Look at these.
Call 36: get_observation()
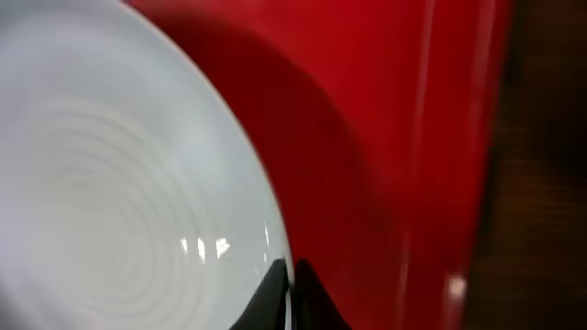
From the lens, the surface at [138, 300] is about 13 cm away.
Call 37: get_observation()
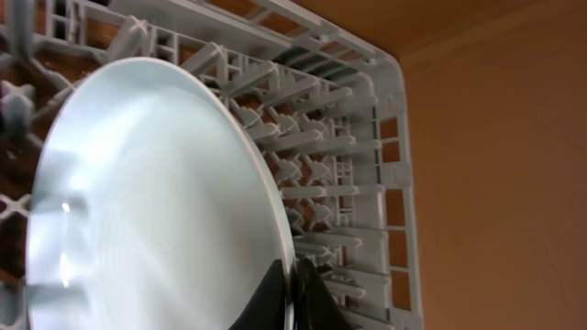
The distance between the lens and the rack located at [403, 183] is 36 cm.
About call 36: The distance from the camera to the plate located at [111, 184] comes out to 12 cm.
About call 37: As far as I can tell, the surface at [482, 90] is 45 cm from the camera.
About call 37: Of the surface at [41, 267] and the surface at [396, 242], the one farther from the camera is the surface at [396, 242].
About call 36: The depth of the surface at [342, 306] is 12 cm.
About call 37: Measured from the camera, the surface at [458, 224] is 47 cm away.
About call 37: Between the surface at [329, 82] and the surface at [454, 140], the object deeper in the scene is the surface at [454, 140].
